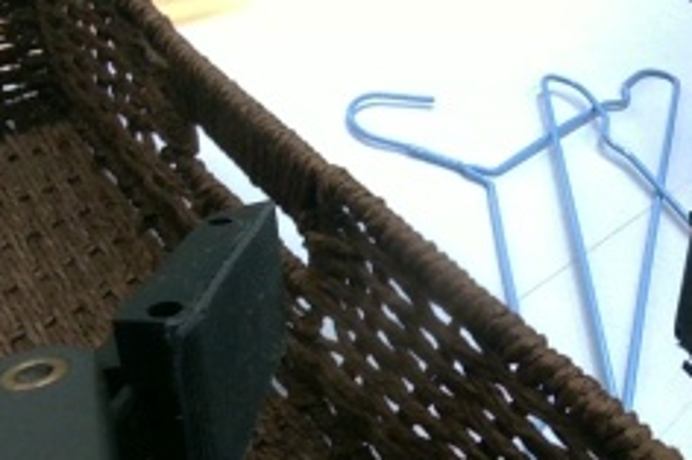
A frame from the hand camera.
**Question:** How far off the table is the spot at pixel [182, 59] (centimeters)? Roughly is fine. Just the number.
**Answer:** 10

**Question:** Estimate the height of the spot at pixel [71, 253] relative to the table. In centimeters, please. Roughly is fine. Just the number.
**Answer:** 0

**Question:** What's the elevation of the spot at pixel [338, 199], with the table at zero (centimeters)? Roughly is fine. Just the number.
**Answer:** 10

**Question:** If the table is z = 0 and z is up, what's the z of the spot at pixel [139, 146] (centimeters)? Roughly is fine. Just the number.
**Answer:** 5

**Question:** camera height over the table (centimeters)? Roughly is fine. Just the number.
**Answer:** 23

